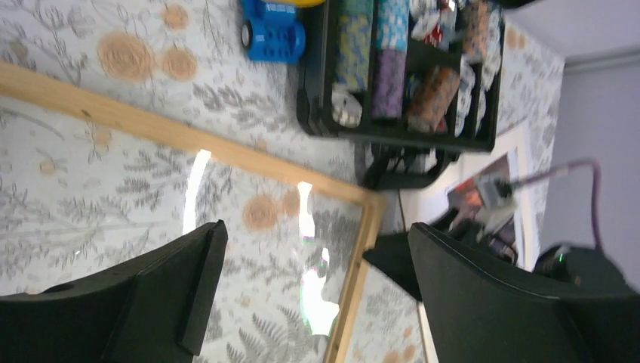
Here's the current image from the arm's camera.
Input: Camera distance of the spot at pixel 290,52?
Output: ~32.2 cm
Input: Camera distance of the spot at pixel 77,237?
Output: ~25.3 cm
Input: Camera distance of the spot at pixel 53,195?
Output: ~24.3 cm
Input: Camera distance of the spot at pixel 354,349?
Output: ~44.2 cm
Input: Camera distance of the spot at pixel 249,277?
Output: ~34.1 cm
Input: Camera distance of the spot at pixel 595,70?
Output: ~74.0 cm
